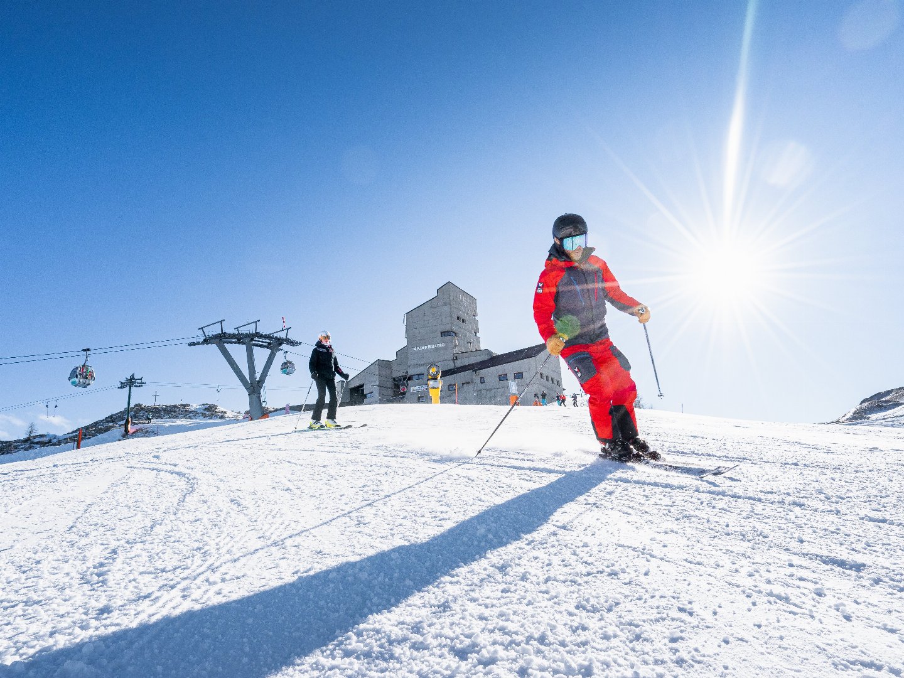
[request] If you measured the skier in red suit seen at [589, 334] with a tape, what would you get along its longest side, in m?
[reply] 1.85 metres.
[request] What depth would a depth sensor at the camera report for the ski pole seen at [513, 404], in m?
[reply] 4.12 metres.
